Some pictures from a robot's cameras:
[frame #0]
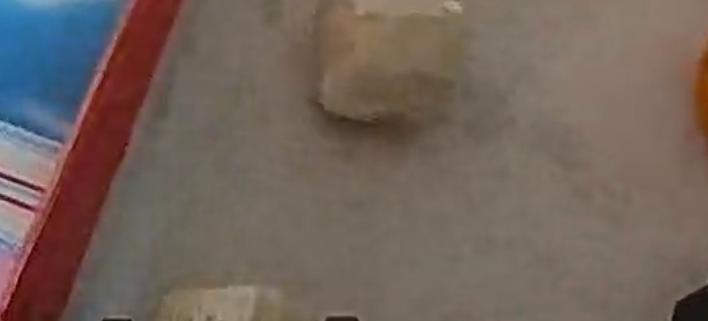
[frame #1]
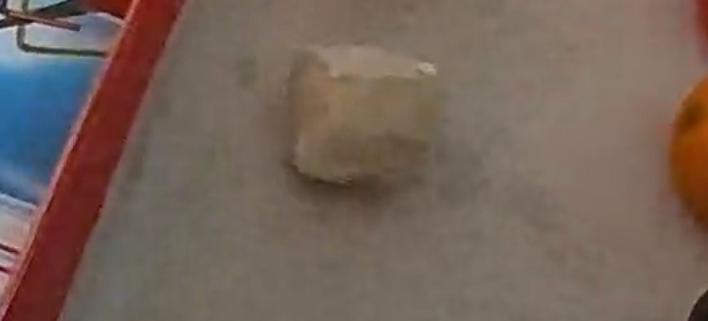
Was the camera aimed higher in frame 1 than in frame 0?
Yes
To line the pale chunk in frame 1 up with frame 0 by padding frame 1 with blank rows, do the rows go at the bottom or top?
Bottom
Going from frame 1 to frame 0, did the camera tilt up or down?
Down
